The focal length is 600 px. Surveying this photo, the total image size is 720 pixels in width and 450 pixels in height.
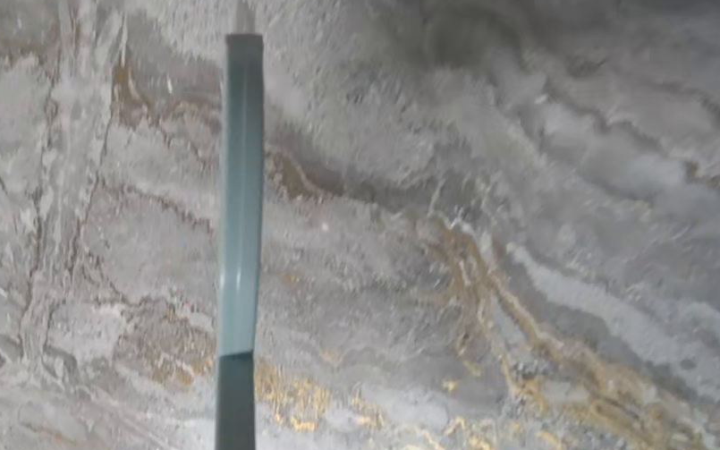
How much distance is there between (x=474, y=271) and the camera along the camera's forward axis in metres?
0.263

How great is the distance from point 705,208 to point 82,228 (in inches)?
10.86

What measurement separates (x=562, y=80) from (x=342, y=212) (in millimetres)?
95

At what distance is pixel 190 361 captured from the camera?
29.3cm

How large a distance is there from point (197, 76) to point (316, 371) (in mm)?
144

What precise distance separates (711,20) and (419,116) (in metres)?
0.098

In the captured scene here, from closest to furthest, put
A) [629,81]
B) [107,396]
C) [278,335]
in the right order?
[629,81] → [278,335] → [107,396]

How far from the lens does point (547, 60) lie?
257 mm

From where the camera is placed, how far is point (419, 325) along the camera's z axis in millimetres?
268

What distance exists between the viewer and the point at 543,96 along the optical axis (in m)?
0.257

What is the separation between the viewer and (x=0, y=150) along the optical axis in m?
0.320

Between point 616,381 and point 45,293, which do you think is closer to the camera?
point 616,381

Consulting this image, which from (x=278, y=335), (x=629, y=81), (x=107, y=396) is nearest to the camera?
(x=629, y=81)

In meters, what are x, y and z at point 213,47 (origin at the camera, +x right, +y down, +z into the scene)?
(-0.072, -0.077, 0.288)

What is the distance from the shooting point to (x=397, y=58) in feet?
0.882

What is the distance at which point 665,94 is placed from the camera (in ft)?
0.813

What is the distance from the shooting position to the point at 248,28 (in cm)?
28.8

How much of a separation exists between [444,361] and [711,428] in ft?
0.311

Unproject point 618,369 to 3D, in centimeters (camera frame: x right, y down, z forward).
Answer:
(9.5, 5.4, 25.1)

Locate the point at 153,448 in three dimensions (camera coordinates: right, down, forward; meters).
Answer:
(-0.112, 0.114, 0.300)

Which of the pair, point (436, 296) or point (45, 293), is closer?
point (436, 296)

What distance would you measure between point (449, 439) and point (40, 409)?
0.232 m

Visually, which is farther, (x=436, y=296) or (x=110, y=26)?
(x=110, y=26)
